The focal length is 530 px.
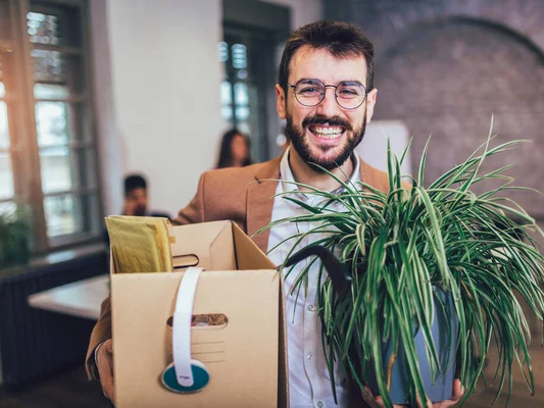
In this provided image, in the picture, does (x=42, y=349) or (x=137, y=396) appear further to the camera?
(x=42, y=349)

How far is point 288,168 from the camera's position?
142 centimetres

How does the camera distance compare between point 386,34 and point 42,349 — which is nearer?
point 42,349

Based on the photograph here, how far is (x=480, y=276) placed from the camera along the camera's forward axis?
0.95 metres

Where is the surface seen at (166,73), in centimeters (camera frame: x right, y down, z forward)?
(-85, -105, 429)

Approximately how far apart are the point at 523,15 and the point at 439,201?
5.24 meters

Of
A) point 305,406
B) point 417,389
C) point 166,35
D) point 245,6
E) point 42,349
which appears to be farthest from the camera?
point 245,6

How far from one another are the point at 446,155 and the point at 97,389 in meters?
4.41

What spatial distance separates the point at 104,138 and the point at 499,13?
410 centimetres

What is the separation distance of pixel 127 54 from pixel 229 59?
1.71 m

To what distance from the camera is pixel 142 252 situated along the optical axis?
3.00 feet

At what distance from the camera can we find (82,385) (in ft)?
11.4

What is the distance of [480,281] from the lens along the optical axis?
960 millimetres

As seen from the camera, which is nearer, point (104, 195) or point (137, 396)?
point (137, 396)

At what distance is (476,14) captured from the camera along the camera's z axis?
554 cm

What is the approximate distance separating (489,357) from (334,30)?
3245 millimetres

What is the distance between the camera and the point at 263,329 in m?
0.86

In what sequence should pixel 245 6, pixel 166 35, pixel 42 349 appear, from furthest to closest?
pixel 245 6 → pixel 166 35 → pixel 42 349

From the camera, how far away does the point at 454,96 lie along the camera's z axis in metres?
5.91

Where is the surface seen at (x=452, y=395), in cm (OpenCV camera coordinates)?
(34, 36, 101)

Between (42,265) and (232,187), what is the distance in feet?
8.30

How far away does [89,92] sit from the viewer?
3967 millimetres

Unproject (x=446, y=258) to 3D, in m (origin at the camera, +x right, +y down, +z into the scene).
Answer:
(0.30, 0.09, 0.93)
